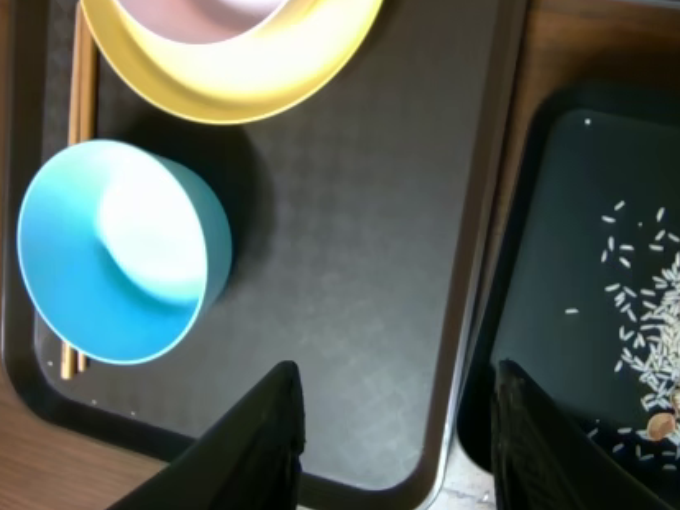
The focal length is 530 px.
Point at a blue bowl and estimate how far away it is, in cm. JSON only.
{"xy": [124, 232], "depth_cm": 32.7}
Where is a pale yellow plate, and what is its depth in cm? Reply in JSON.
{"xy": [229, 83], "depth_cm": 29.8}
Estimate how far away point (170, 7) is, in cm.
28.1
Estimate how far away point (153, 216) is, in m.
0.320
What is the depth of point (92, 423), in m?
0.350
